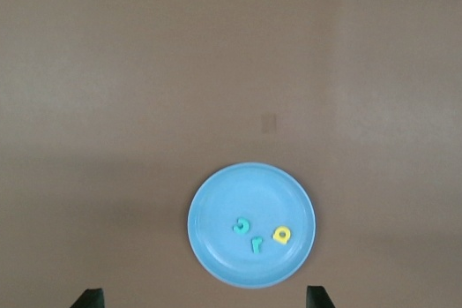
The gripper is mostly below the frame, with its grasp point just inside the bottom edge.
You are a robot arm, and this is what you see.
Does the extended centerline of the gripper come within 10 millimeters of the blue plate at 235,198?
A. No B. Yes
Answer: A
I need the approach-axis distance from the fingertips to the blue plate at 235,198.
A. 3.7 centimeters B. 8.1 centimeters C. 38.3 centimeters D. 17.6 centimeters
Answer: C
